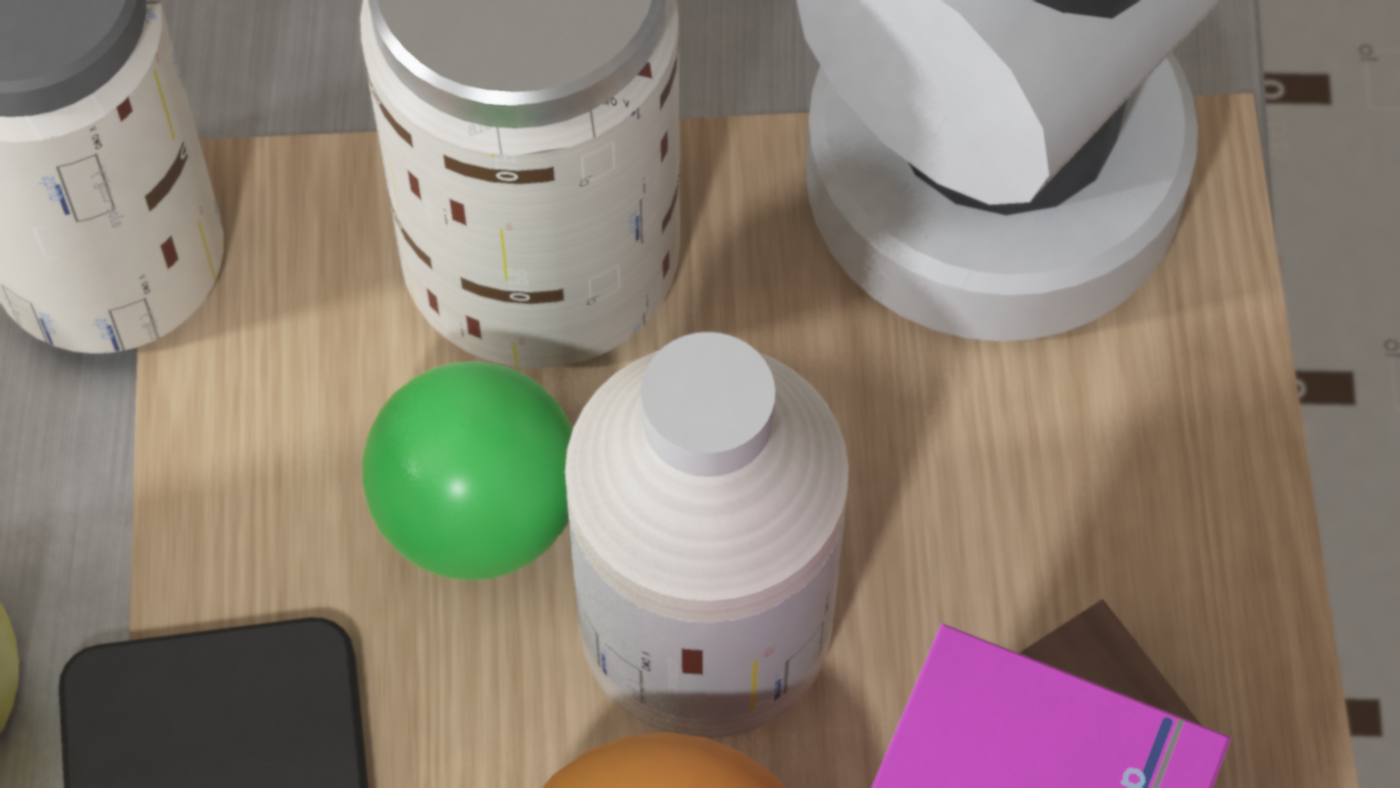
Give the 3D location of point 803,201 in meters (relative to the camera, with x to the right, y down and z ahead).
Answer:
(0.029, -0.054, 0.875)

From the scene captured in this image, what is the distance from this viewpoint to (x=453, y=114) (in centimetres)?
73.8

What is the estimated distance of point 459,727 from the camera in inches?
31.77

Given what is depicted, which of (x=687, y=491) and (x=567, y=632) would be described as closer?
(x=687, y=491)

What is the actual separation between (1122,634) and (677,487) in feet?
0.465

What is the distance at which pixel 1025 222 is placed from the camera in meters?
0.833

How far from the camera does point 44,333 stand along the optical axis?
33.19 inches

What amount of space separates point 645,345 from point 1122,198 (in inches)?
5.33

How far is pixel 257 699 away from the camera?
801mm

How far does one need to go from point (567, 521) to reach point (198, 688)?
10.4cm

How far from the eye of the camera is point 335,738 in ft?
2.614

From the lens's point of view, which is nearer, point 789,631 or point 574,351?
point 789,631

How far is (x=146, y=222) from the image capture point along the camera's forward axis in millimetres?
799

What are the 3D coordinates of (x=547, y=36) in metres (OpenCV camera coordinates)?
(-0.036, -0.084, 0.734)

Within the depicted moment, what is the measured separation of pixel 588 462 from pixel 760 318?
0.469 ft

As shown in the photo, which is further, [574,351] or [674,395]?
[574,351]

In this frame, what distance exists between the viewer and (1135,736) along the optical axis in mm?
631

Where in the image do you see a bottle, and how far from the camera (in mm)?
[706, 535], 713 mm
